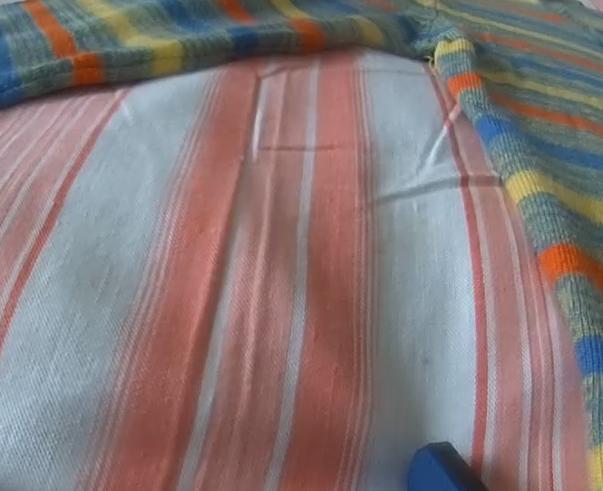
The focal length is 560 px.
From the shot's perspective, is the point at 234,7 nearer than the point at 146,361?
No

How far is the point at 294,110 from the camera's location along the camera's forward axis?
0.566 feet

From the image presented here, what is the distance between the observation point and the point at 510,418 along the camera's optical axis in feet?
0.337

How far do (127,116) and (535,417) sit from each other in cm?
13.7

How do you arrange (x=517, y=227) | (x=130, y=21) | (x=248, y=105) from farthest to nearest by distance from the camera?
(x=130, y=21) > (x=248, y=105) > (x=517, y=227)

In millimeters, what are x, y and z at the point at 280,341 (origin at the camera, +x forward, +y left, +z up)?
(109, 4, -19)

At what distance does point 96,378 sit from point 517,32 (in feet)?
0.877

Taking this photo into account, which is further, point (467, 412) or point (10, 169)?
point (10, 169)

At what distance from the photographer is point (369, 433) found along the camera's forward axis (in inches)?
3.82

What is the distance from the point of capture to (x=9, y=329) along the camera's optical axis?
101 mm

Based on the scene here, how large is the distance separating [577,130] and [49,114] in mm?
184

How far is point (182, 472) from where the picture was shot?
86 millimetres

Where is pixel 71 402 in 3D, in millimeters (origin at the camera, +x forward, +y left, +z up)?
(92, 41, -29)

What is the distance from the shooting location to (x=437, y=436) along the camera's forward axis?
98mm

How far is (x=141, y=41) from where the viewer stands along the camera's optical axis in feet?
0.640

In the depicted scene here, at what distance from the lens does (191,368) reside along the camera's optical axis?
0.102 m

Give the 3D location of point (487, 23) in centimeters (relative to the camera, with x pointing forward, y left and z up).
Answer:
(26.5, -10.2, 11.5)

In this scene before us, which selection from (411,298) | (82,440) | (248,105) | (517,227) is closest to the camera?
(82,440)

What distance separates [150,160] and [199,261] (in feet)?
0.132

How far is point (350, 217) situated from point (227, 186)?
32 mm

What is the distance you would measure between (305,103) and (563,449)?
0.412 ft

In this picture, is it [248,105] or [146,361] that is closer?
[146,361]

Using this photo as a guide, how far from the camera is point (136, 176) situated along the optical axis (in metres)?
0.140
